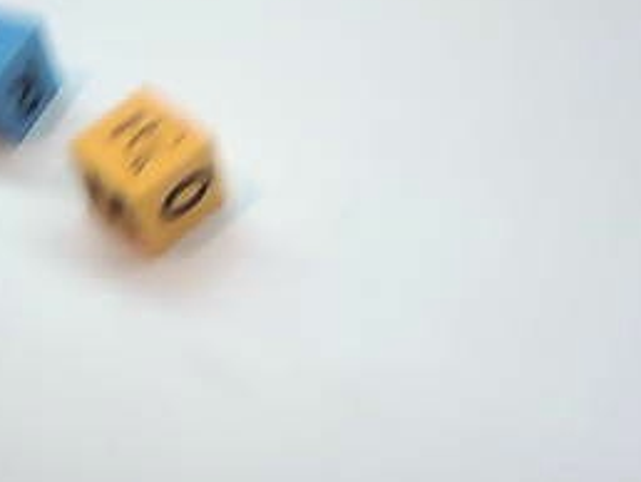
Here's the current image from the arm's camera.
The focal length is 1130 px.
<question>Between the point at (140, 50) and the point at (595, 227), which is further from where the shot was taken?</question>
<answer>point at (140, 50)</answer>
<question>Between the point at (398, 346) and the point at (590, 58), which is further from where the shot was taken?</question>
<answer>point at (590, 58)</answer>
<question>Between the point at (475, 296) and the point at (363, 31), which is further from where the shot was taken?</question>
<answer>point at (363, 31)</answer>
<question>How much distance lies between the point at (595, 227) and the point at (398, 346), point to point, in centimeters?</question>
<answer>10.6</answer>
